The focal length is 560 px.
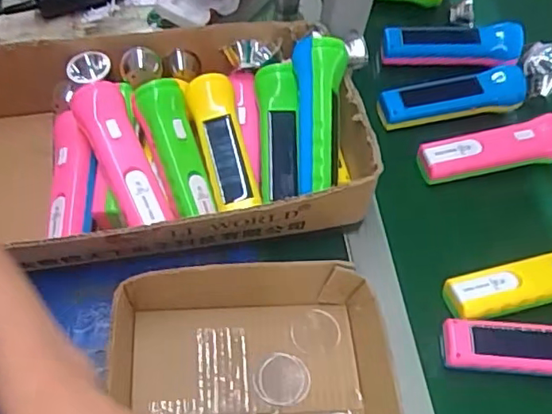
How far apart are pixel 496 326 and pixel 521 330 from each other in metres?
0.021

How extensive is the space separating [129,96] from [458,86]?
0.368 m

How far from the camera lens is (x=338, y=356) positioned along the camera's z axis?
1.632 ft

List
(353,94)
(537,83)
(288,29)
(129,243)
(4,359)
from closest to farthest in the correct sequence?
(4,359) → (129,243) → (353,94) → (288,29) → (537,83)

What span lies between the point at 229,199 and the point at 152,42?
0.210 metres

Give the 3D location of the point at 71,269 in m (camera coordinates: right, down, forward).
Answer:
(-0.195, 0.059, 0.513)

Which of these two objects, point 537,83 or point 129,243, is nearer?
point 129,243

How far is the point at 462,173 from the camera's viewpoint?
62.4 centimetres

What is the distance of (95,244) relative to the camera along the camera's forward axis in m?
0.471

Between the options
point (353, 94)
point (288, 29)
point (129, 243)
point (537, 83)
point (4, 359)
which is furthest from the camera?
point (537, 83)

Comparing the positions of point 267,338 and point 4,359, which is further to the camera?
point 267,338

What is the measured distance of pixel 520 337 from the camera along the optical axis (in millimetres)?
507

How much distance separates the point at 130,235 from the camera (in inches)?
18.39

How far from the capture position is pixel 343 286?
50.4 centimetres

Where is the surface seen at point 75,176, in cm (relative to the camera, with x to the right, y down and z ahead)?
(-20.0, -3.1, 54.4)

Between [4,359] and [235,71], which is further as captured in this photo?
[235,71]

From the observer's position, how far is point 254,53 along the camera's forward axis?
1.963ft

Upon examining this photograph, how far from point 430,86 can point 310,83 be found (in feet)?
0.632

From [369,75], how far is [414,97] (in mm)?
103

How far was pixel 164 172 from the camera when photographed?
20.97 inches

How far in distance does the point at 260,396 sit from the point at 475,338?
19.7cm

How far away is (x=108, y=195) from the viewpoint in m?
0.517

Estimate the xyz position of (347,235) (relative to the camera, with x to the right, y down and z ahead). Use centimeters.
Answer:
(7.2, 3.0, 58.0)
